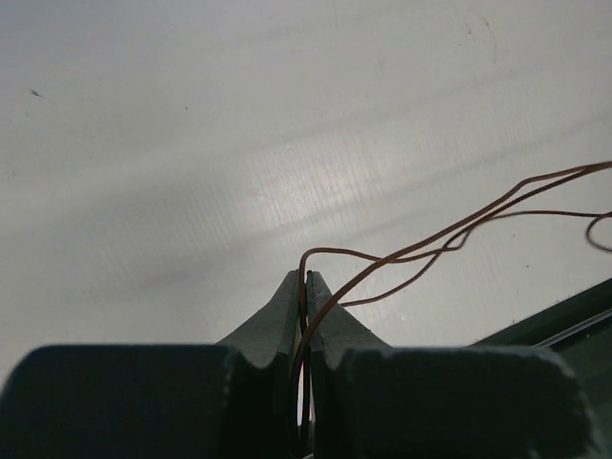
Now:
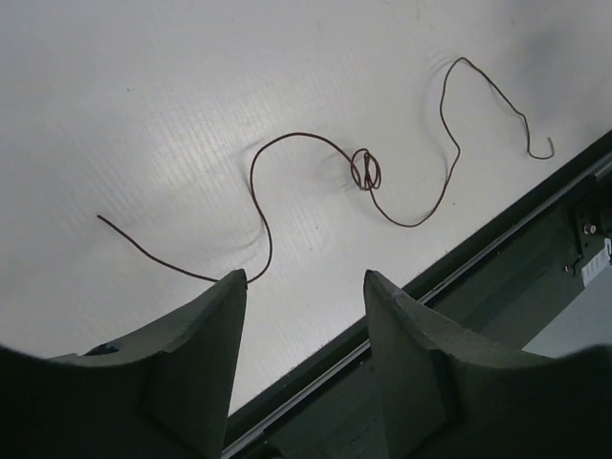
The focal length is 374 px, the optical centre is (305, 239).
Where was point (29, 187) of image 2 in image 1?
[84, 187]
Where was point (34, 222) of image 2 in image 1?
[83, 219]
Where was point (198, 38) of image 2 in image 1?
[255, 68]
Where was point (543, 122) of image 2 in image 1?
out of view
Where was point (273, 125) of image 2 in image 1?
[318, 155]
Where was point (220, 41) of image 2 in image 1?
[276, 71]
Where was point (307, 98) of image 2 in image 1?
[358, 131]
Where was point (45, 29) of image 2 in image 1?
[125, 55]
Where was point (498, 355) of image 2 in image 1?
on the gripper
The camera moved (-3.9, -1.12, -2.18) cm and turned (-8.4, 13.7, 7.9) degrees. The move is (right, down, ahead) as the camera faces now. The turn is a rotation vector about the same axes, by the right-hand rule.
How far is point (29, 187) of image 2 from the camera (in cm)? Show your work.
Match in image 1: (84, 187)
Lens distortion: small
With the camera's turn undone = (84, 187) rotated by (8.4, -13.7, -7.9) degrees = (-80, 158)
Parallax in x = -80 - 29 = -109 px
Pixels from centre = -80 - 305 = -385 px
Depth = (focal length * move right - pixels from centre * move ahead) / parallax = (374 * (-3.9) - (-385) * (-2.18)) / (-109) = (-1458.6 - 839.3) / (-109) = -2297.9 / (-109) = 21.1 cm
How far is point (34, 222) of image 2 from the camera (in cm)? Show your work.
Match in image 1: (83, 219)
Lens distortion: small
With the camera's turn undone = (83, 219) rotated by (8.4, -13.7, -7.9) degrees = (-71, 198)
Parallax in x = -71 - 34 = -105 px
Pixels from centre = -71 - 305 = -376 px
Depth = (focal length * move right - pixels from centre * move ahead) / parallax = (374 * (-3.9) - (-376) * (-2.18)) / (-105) = (-1458.6 - 819.68) / (-105) = -2278.28 / (-105) = 21.7 cm
